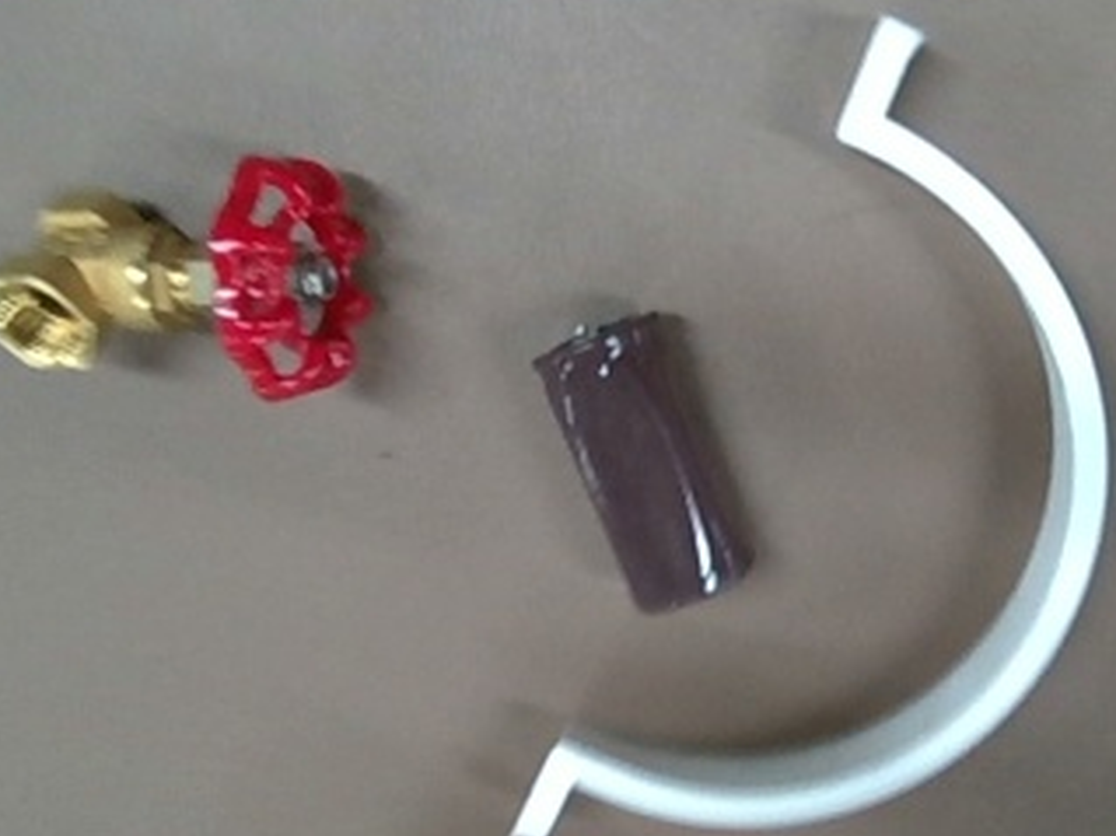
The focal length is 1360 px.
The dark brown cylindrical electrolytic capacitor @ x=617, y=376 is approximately 1.1 inches in width.
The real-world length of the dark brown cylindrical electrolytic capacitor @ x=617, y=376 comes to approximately 2.5 inches.
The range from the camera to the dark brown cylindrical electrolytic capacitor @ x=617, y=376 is 11.6 inches.
